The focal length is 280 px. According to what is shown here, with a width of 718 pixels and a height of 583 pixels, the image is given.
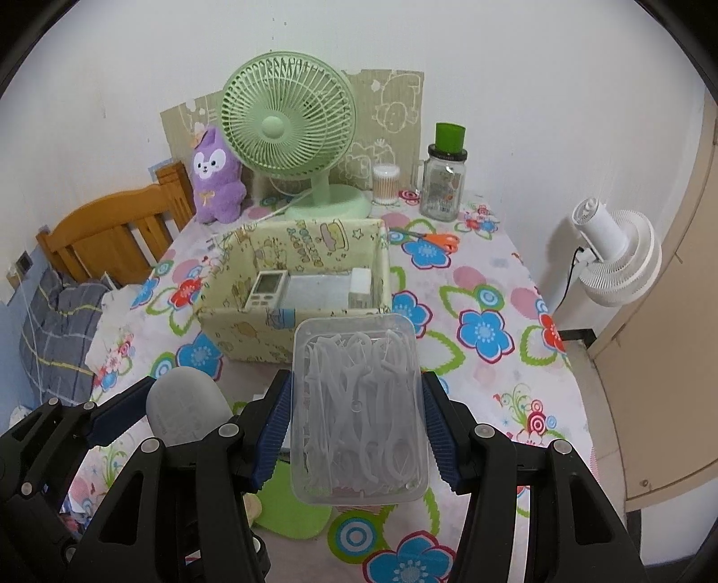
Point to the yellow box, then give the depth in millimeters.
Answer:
(294, 287), 383 millimeters

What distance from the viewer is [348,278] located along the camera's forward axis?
390mm

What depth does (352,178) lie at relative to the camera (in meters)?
0.586

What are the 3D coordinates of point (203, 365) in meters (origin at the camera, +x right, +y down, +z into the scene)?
(-0.200, 0.075, 0.313)

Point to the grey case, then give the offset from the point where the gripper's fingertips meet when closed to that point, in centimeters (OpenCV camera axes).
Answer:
[186,406], offset (-8.3, 1.1, -2.1)

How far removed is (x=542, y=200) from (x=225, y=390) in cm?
82.0

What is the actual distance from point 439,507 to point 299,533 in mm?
133

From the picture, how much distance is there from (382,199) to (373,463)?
52.9 centimetres

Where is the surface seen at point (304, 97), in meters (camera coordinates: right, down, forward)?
(-0.066, -0.266, 0.271)

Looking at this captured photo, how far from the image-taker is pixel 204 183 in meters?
0.474

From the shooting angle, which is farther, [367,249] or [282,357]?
[367,249]

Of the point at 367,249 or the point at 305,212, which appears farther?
the point at 305,212

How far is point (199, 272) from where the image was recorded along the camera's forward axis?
0.436 m

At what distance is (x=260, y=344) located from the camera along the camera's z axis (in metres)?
0.276

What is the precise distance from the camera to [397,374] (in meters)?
0.122

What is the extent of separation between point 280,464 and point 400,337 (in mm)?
196

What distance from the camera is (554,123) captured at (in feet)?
1.372

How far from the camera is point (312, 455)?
106 mm

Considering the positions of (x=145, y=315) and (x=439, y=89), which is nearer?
(x=145, y=315)
